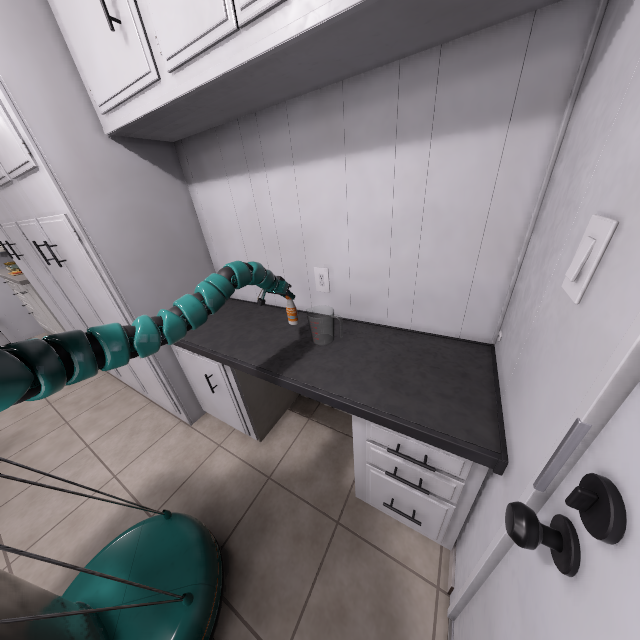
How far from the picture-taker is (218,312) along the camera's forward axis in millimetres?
1428

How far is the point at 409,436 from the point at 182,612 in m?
0.92

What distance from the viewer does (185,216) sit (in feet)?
4.37

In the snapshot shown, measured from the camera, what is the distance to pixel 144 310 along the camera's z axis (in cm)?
123.2

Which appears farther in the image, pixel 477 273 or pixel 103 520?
pixel 103 520

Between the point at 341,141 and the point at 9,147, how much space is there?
130.0 centimetres

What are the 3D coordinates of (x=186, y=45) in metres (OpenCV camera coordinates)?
(-0.364, -0.748, 0.625)

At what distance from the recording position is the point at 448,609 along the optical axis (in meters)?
0.80

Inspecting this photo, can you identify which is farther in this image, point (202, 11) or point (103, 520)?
point (103, 520)

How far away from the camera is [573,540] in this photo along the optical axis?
0.29 m

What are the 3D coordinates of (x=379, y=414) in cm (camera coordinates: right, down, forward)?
(17.5, 27.9, 67.6)

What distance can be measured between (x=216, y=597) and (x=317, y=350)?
37.65 inches

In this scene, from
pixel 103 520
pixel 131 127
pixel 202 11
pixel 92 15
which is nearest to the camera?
pixel 202 11

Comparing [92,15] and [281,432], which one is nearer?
[92,15]

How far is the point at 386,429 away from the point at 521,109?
96.0 cm

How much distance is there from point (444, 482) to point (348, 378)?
423 millimetres

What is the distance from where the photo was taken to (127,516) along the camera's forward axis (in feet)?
3.78

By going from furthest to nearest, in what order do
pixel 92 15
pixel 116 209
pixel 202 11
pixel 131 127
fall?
1. pixel 116 209
2. pixel 131 127
3. pixel 92 15
4. pixel 202 11

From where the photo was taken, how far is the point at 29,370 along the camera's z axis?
381 millimetres

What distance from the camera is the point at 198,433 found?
153.5 centimetres

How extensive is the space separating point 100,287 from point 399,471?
156.6 centimetres

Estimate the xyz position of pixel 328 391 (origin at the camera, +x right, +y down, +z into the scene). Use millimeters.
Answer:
(29, 241, 773)

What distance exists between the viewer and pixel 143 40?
0.69 m
